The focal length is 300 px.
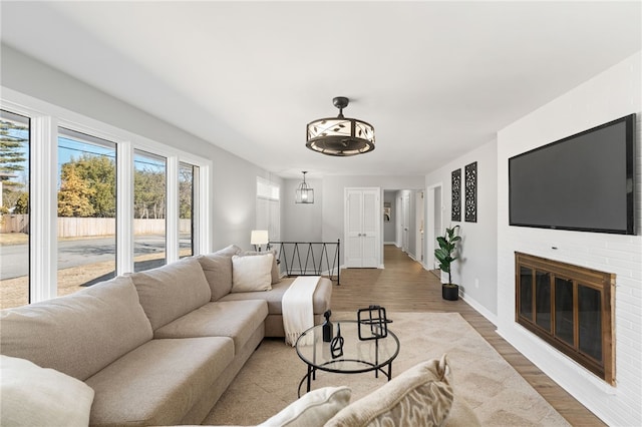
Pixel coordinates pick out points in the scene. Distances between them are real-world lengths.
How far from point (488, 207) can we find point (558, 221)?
165 cm

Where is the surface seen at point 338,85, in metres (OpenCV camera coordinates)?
(0.14, -0.99, 2.31)

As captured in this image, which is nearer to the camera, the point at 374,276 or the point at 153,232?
the point at 153,232

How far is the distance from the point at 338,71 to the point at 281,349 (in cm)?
268

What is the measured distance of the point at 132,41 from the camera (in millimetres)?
1714

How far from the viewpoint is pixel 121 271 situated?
9.16 feet

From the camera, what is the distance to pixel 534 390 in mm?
2404

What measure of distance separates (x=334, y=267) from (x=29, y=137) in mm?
6361

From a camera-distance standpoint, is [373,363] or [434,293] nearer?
[373,363]

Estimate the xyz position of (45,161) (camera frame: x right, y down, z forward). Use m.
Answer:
(-1.89, -0.35, 2.04)

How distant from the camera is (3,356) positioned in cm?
124

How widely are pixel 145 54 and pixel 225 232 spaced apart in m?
3.09

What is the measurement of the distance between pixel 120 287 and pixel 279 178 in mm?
5864

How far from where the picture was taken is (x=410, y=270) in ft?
24.3

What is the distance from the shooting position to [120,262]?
2.78 m

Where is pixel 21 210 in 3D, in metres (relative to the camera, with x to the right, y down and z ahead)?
(-1.98, -0.02, 1.97)

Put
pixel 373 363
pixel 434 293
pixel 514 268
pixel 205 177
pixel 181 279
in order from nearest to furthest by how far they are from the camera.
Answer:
pixel 373 363 → pixel 181 279 → pixel 514 268 → pixel 205 177 → pixel 434 293

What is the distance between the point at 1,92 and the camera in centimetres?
175

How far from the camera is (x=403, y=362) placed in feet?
9.32

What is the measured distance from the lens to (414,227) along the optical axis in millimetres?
9422

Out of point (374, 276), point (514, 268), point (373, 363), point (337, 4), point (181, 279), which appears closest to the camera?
point (337, 4)

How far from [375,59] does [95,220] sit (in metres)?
2.60
